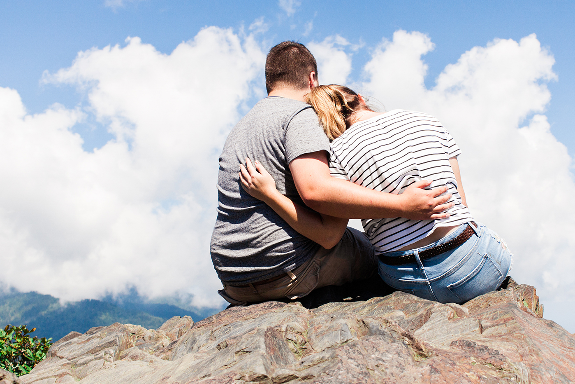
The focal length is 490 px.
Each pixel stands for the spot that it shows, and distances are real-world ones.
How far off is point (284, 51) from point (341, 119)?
953 millimetres

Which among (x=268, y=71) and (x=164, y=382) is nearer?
(x=164, y=382)

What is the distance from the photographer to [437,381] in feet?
8.28

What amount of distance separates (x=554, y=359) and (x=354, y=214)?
169 centimetres

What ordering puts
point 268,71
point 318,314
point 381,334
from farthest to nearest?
point 268,71 > point 318,314 > point 381,334

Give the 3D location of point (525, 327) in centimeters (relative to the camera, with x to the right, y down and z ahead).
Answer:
(170, 97, 342)

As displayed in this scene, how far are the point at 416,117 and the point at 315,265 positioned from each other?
1556 mm

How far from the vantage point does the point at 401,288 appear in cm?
436

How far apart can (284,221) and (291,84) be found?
4.64 ft

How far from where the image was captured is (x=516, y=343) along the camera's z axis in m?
3.18

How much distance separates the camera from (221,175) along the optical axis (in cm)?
442

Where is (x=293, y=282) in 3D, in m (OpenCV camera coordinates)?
(0.06, 0.79, 4.33)

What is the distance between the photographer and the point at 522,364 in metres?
2.80

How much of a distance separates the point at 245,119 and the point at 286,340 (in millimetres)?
2040

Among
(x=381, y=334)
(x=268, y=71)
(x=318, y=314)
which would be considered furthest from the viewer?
(x=268, y=71)

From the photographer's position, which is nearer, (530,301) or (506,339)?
(506,339)

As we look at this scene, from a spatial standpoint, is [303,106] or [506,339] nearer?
[506,339]

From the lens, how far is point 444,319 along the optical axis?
3769mm

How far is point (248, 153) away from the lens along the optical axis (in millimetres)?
4217

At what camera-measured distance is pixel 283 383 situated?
2602 millimetres

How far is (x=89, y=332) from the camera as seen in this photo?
5629 millimetres

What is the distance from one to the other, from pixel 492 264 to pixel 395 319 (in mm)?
1004

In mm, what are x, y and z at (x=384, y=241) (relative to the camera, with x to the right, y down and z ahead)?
(826, 415, 4123)
